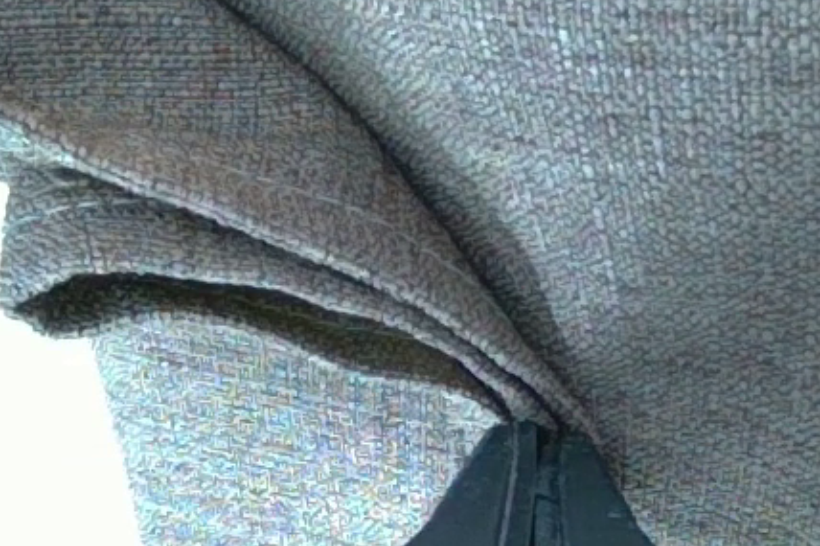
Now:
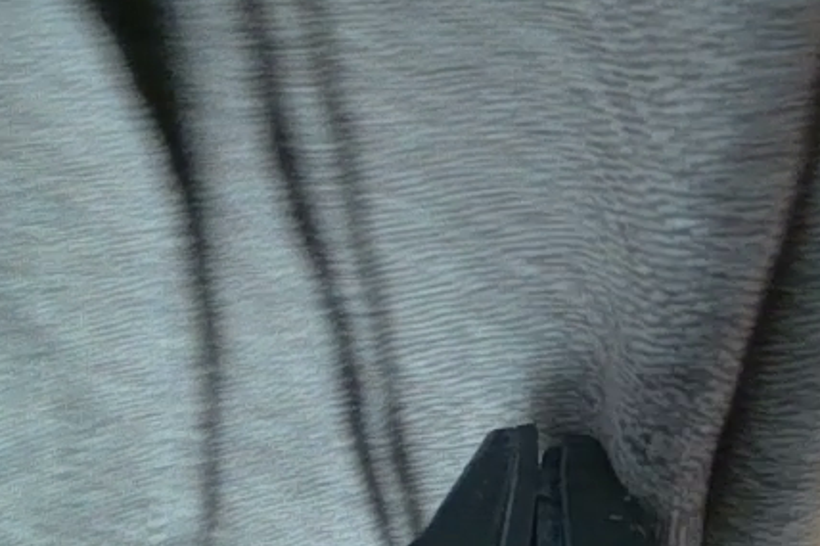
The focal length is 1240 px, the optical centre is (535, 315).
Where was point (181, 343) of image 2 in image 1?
out of view
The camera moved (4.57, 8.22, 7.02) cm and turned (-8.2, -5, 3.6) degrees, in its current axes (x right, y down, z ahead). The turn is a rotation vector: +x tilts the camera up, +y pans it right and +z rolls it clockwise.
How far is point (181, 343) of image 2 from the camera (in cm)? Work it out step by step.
Same point in image 1: out of view, so can't triangulate
Depth by eye ≈ 17.8 cm
